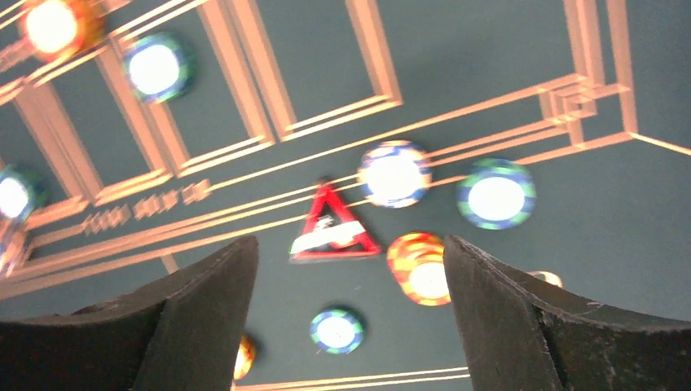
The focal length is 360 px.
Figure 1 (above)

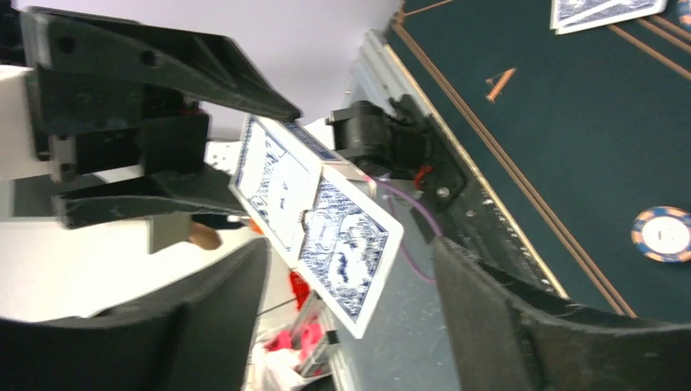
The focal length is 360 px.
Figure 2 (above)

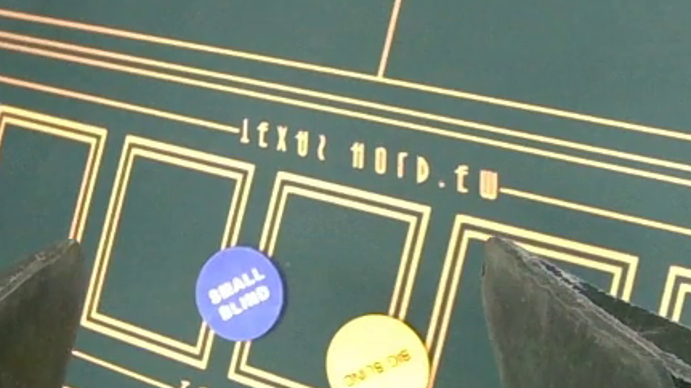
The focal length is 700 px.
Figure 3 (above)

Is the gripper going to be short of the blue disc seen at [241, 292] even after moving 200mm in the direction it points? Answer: nope
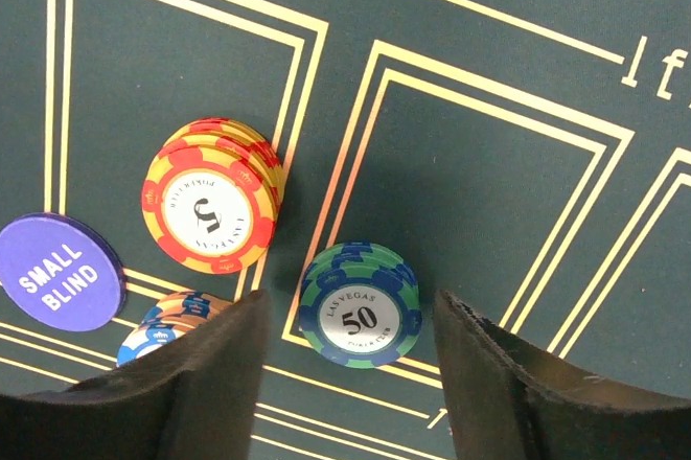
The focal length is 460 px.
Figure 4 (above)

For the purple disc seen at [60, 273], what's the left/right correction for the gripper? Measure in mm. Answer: 104 to the left
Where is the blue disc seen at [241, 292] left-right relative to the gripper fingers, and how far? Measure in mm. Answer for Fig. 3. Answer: 19 to the left
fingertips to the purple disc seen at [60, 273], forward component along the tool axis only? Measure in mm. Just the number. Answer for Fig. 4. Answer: 21
